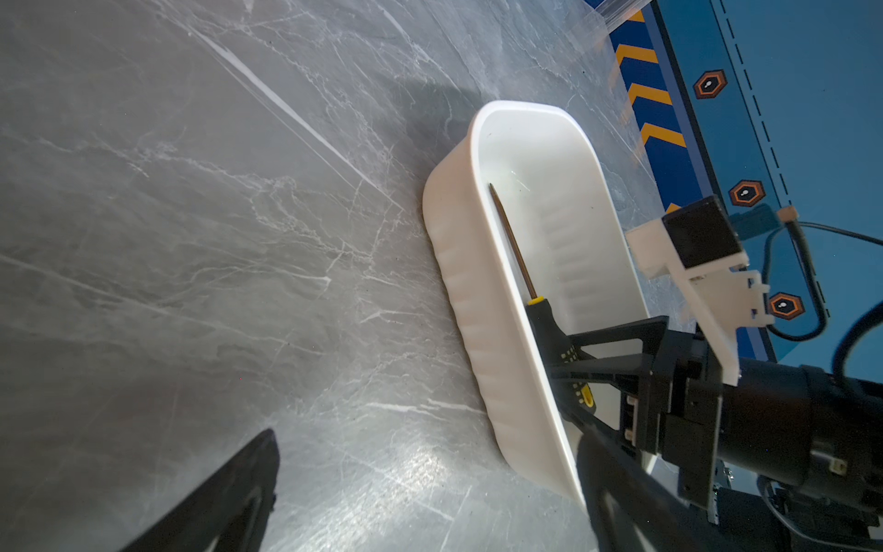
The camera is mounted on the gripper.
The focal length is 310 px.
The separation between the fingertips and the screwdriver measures 178 mm.
